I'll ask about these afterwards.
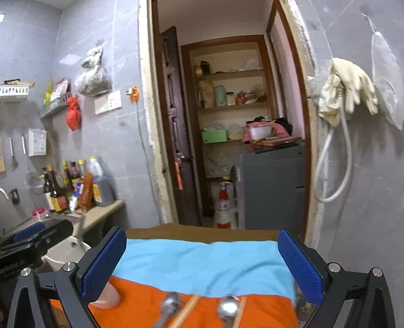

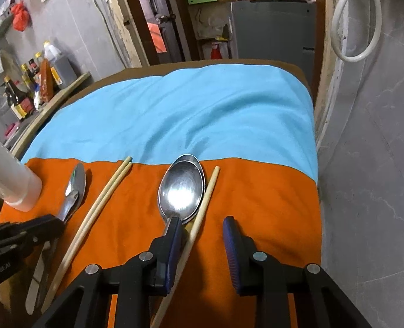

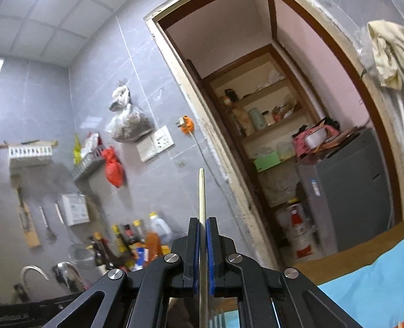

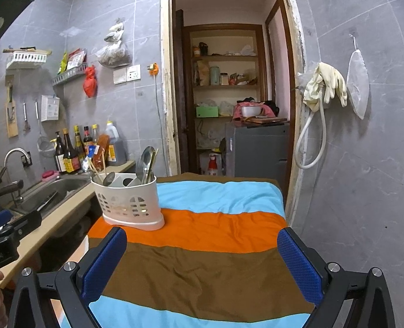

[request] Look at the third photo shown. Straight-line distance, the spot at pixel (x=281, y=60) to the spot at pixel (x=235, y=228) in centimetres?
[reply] 180.5
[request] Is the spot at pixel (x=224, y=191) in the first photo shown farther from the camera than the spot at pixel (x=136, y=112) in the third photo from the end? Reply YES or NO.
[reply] YES.
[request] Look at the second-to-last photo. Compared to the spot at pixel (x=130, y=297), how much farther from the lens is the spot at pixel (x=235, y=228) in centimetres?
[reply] 56.2
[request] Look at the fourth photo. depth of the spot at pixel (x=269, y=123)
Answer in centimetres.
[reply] 126.8
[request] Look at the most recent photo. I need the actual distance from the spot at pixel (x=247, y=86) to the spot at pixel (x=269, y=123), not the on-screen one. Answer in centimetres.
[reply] 95.1
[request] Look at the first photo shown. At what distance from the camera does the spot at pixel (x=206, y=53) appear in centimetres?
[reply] 185.5
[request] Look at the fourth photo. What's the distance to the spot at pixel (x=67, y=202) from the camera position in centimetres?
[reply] 53.2
